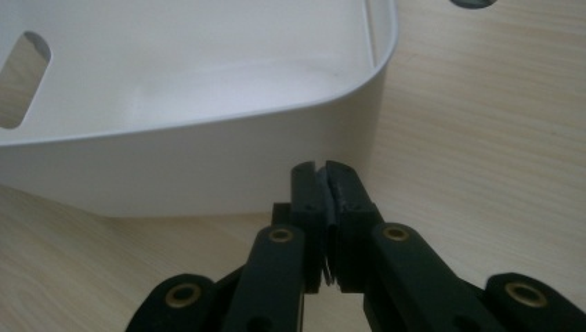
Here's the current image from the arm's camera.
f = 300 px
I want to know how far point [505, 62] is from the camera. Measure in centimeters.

Roughly 26.9 centimeters from the viewpoint.

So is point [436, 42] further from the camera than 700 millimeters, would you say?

no

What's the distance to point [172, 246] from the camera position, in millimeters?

Its depth is about 250 millimeters.

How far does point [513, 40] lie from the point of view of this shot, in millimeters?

About 276 millimeters from the camera.

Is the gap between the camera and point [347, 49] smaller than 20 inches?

yes

